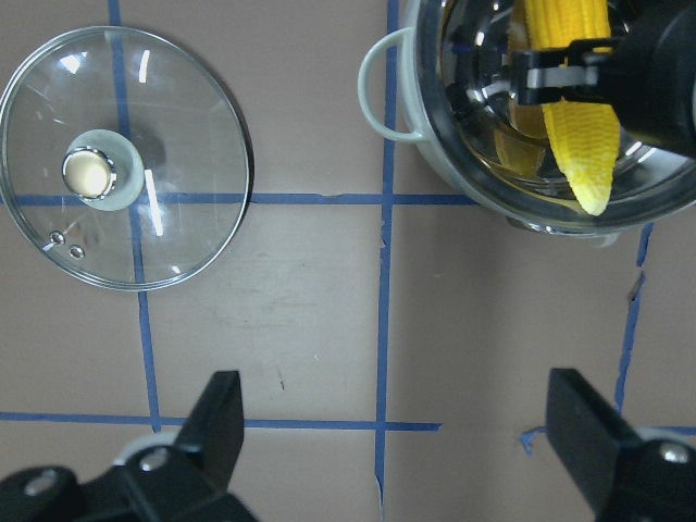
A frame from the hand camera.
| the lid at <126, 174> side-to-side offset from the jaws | 21.3 cm left. |
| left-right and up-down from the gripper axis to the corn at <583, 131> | 12.0 cm right; 8.3 cm up. |
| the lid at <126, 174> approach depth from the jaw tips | 28.3 cm. |
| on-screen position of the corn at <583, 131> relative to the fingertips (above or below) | Above. |
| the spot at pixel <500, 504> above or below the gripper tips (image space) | Below. |
